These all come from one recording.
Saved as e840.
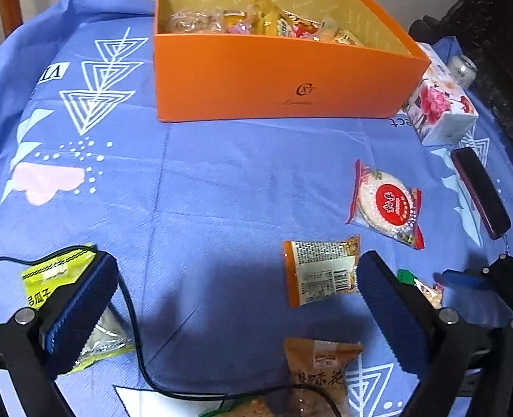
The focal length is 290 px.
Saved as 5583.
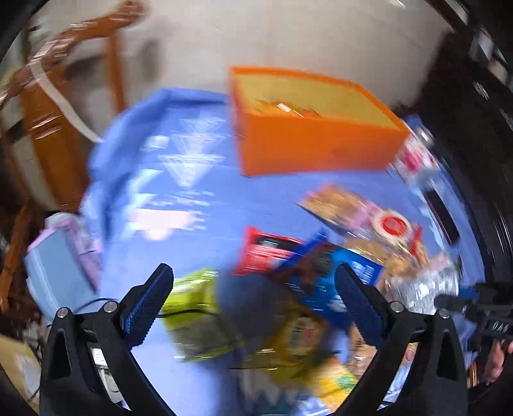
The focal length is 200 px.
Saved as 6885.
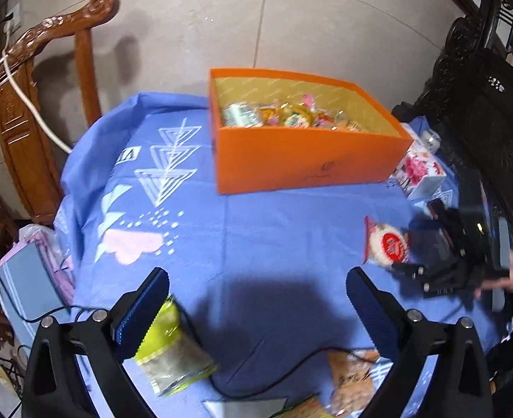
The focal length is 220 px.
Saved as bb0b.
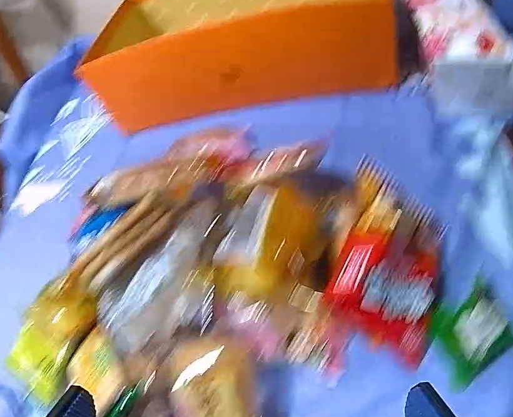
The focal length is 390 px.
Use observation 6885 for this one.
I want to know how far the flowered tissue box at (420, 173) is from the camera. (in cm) 32.1 cm
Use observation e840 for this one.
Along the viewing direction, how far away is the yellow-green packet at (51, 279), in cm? 19.8 cm
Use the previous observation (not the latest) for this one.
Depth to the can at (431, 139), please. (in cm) 41.8 cm
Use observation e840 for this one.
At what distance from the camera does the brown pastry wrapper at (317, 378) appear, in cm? 20.1 cm
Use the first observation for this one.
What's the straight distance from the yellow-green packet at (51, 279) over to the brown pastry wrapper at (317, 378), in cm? 23.1 cm
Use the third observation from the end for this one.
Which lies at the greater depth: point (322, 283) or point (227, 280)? point (227, 280)
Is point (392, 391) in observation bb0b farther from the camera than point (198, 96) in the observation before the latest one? no
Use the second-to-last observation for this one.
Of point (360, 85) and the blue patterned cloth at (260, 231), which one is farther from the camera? point (360, 85)
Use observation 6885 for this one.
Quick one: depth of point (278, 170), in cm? 29.8 cm
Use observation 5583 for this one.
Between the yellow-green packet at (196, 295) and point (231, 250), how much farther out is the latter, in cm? 5.0 cm
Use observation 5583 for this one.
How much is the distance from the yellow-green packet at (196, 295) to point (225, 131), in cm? 31.7 cm
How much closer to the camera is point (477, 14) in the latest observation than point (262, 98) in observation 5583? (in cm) 8.7 cm
